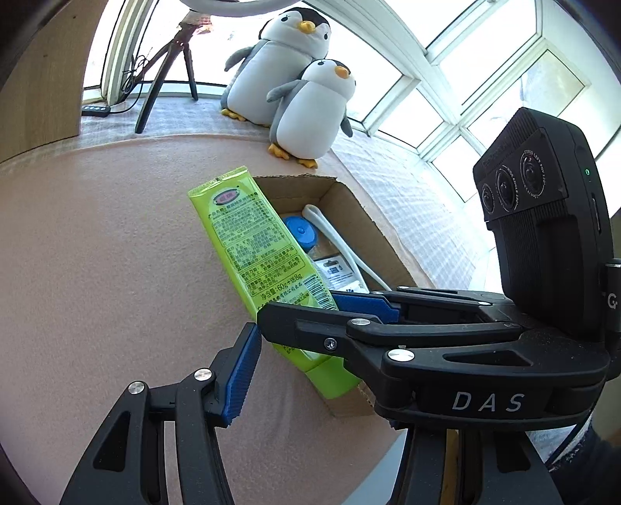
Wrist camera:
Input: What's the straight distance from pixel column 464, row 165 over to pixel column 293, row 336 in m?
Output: Roughly 1.651 meters
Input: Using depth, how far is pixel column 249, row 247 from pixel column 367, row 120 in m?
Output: Roughly 0.942 meters
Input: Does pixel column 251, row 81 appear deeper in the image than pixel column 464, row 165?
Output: No
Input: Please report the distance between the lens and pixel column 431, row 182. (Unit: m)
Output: Roughly 1.054 meters
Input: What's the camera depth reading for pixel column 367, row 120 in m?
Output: Roughly 0.822 meters
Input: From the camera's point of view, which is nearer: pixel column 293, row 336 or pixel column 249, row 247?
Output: Pixel column 293, row 336
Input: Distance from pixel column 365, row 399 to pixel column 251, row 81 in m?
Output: Roughly 0.515 meters
